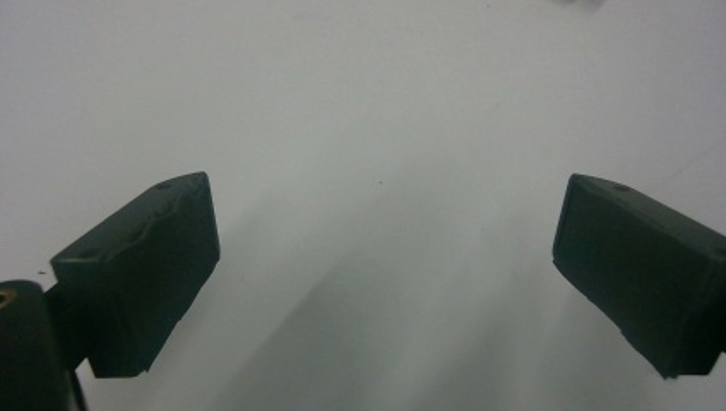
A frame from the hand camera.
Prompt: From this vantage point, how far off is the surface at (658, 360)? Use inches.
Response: 2.6

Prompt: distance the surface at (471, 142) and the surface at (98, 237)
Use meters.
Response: 0.130

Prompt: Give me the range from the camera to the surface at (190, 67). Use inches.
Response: 7.4

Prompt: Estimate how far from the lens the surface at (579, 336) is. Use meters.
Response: 0.108

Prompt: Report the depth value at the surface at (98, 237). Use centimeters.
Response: 6.3

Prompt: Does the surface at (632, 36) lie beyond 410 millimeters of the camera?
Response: no

